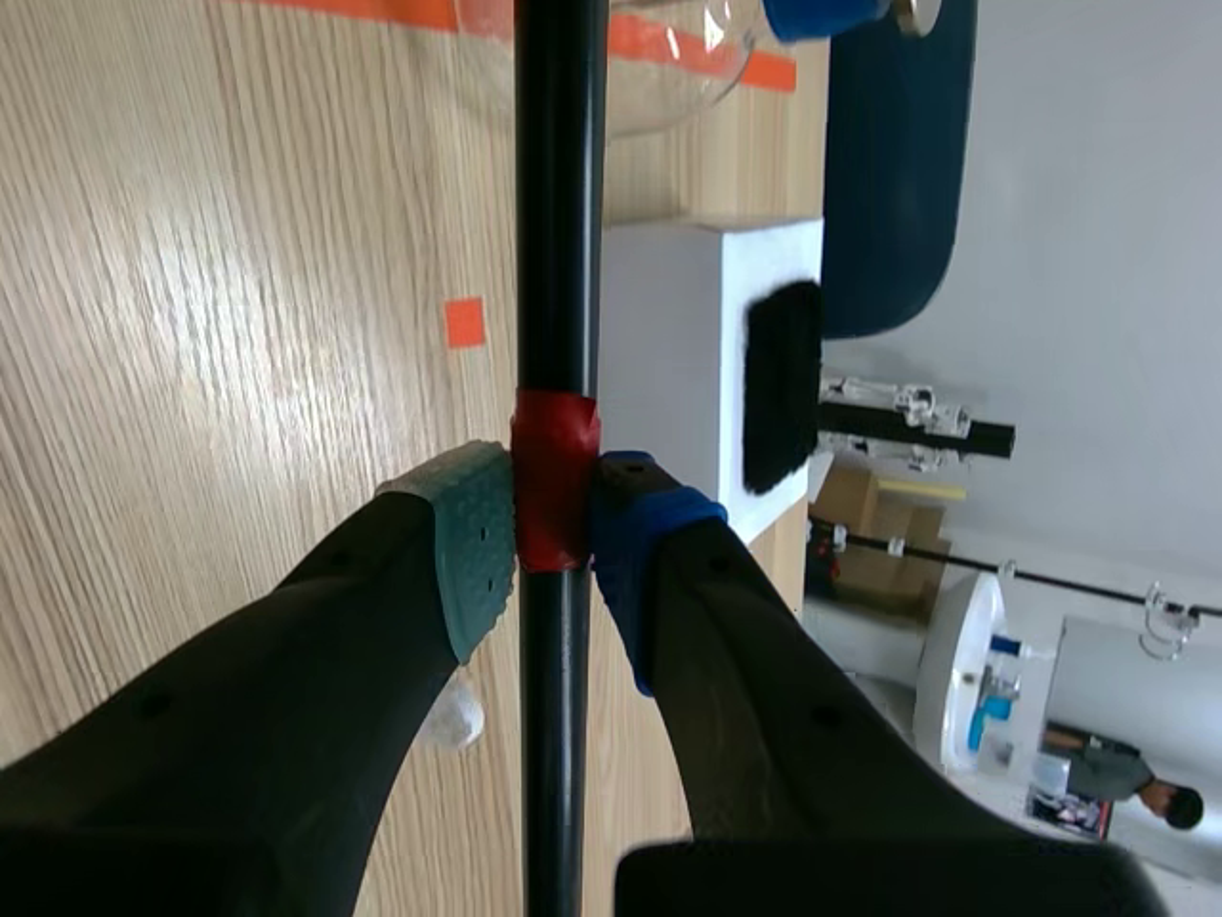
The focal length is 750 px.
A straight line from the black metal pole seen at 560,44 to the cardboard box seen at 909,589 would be 2.42 meters long.
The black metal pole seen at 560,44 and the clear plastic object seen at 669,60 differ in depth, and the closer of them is the black metal pole.
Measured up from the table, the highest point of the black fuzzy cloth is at 0.09 meters.
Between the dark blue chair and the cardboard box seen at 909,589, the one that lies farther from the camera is the cardboard box.
